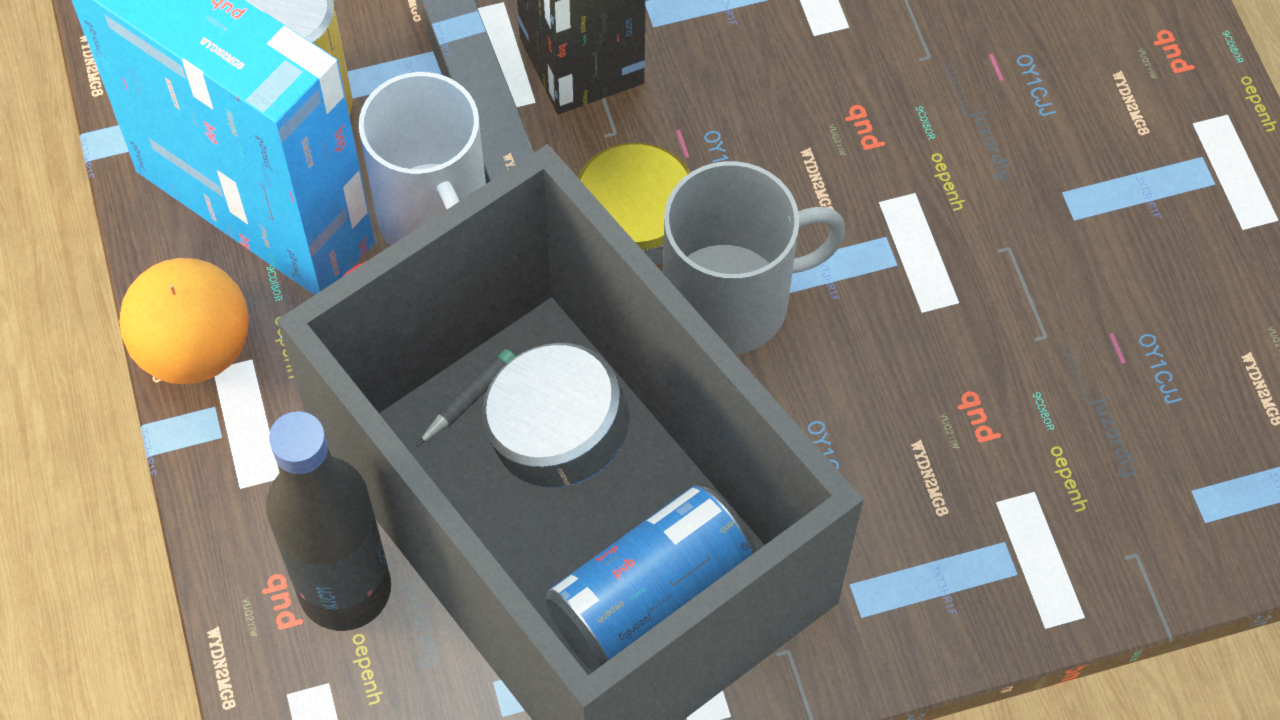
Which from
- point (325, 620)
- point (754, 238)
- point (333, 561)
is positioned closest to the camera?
point (333, 561)

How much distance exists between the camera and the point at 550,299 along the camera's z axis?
1510mm

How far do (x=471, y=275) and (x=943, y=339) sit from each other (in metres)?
0.328

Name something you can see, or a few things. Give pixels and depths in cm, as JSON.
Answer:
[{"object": "marker", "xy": [467, 396], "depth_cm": 146.5}, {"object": "bottle", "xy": [325, 528], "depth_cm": 127.2}]

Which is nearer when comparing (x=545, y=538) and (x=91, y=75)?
(x=545, y=538)

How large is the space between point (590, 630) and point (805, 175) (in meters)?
0.394

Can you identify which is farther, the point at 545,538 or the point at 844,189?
the point at 844,189

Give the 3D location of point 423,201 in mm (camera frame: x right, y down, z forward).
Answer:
(-142, -104, 1456)

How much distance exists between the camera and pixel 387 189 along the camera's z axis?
145.6 cm

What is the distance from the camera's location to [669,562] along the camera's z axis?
135.6cm

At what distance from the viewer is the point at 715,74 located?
159.6 cm

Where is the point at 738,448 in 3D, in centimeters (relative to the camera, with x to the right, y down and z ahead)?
(6.0, 5.4, 136.0)

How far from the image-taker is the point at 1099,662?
55.33 inches

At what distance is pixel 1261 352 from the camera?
59.00 inches

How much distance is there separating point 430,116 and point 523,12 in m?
0.115

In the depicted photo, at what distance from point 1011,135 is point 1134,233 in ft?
0.368

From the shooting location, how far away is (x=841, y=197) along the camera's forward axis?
155.1cm

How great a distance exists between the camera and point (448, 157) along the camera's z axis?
1545 millimetres
